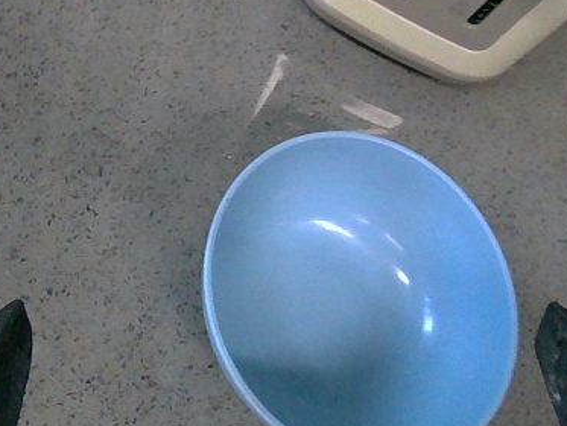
- Determine whether pixel x=482, y=20 is located at a distance greater than 61 cm from the camera.
- no
- closest to cam between pixel x=379, y=128 and pixel x=291, y=241?
- pixel x=291, y=241
- How far does pixel x=522, y=273 lie from the point of view of this shot? Round it.
- 35 cm
- camera to pixel x=131, y=335 distance pls
Round it.
- 26 cm
